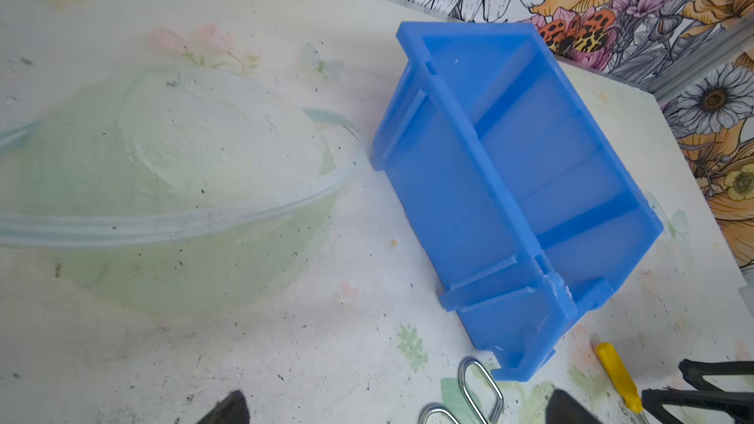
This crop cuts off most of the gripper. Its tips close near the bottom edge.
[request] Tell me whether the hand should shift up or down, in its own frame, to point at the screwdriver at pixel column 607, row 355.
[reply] down
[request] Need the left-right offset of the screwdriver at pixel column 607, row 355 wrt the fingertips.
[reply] right: 21.6 cm
